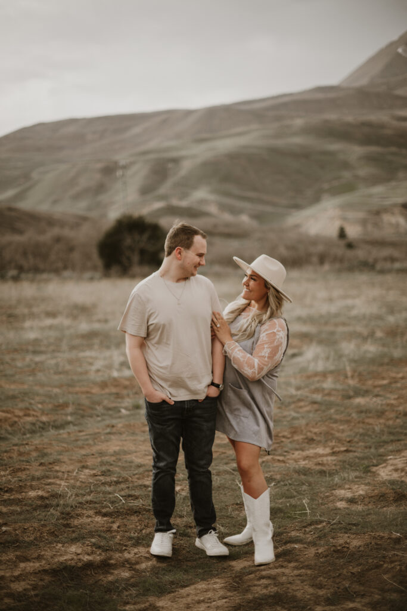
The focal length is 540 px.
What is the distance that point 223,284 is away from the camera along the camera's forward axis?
25.3 meters

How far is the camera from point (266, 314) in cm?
356

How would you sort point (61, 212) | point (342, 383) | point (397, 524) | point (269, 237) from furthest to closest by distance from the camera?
point (61, 212), point (269, 237), point (342, 383), point (397, 524)

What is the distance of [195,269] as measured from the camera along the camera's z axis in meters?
3.52

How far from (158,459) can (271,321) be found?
1.16 m

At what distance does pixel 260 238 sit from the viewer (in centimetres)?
5356

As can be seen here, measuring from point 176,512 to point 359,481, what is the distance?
1.78 m

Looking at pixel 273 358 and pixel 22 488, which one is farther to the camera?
pixel 22 488

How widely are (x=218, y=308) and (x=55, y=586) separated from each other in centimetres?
196

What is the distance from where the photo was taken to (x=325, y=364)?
1008cm

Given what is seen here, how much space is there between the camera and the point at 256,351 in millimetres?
3408

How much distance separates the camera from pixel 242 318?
3.71m

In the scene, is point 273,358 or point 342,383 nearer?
point 273,358

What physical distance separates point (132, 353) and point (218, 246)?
4217cm

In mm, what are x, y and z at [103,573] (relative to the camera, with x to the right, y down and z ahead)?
(-627, 1685, 3387)

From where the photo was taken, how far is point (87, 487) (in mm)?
4871

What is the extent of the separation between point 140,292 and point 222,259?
3576 cm

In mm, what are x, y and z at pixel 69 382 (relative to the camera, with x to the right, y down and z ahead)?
(-2221, 1278, 8898)

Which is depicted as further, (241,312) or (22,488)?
(22,488)

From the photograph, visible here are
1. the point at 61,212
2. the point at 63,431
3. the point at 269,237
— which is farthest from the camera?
the point at 61,212

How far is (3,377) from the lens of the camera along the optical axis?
9.12 meters

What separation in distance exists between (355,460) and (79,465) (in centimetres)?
285

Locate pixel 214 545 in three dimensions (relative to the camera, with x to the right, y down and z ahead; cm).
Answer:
(8, 159, 356)
